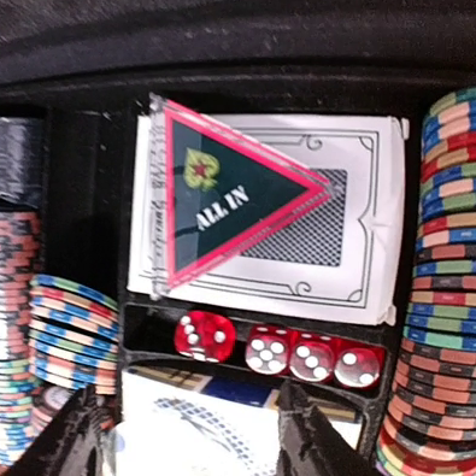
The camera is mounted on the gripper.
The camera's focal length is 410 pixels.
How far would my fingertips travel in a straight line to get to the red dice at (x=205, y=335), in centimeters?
My estimate: 4.9 centimeters.

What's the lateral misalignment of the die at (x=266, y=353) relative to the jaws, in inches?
That's 1.1 inches to the right.

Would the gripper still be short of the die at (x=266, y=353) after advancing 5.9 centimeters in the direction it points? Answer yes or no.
no

